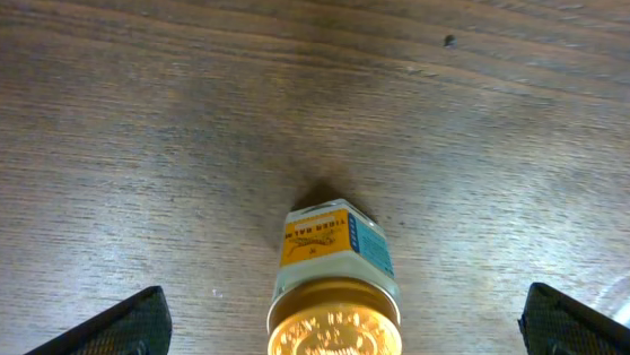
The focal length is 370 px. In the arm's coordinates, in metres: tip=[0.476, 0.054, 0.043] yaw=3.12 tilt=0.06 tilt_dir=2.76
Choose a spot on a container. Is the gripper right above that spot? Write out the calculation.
Container: pixel (334, 319)
Going straight down, the gripper lands at: (345, 287)
Error right in the image ≈ -0.003 m
Error up in the image ≈ -0.005 m
Image right, in the arm's axes = (cos(yaw), sin(yaw)) = (cos(3.12), sin(3.12)) = (-1.000, 0.022)
Image up, in the arm's axes = (-sin(yaw), cos(yaw)) = (-0.022, -1.000)
Move = error right * image right + error up * image up = -0.003 * (-1.000, 0.022) + (-0.005) * (-0.022, -1.000) = (0.003, 0.005) m
Goal = tip + move = (0.476, 0.054) + (0.003, 0.005) = (0.479, 0.059) m
Distance to move = sqrt(0.003^2 + 0.005^2) = 0.006 m
Lined up (within 0.02 m)? 0.006 < 0.02, so yes
